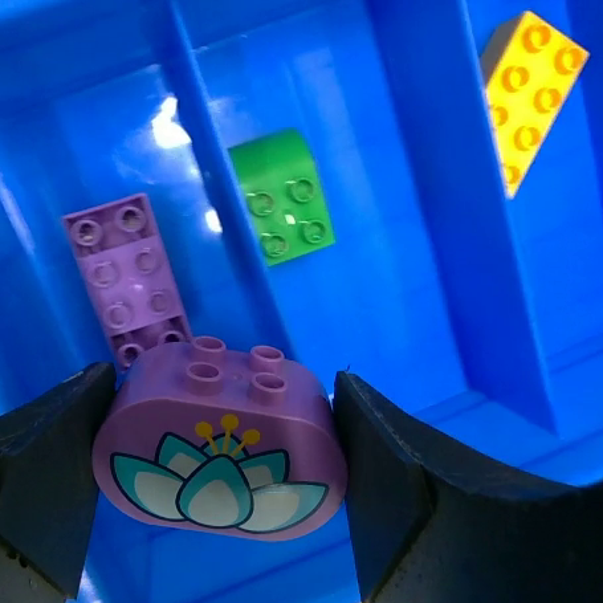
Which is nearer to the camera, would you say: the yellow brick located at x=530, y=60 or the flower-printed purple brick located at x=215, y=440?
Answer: flower-printed purple brick
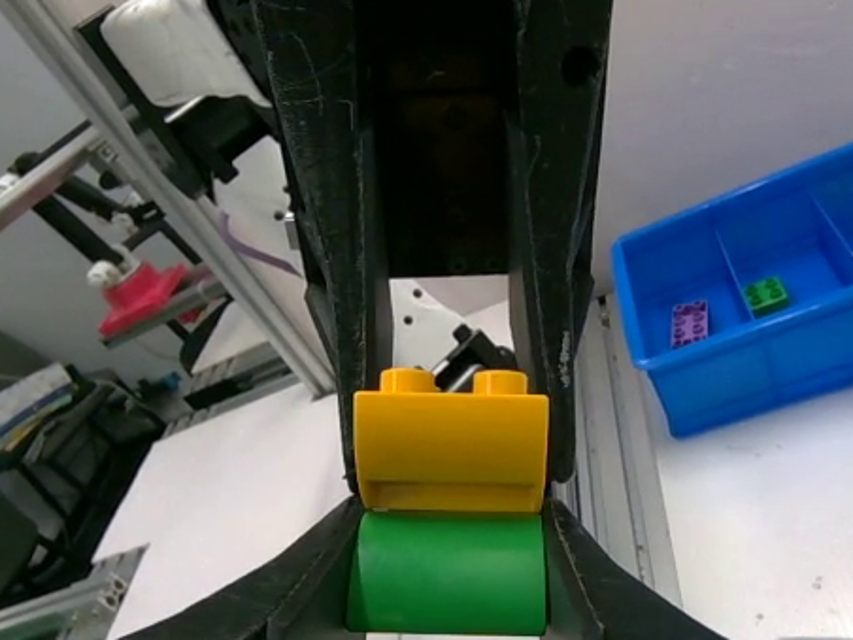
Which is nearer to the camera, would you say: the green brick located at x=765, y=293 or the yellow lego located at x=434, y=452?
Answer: yellow lego
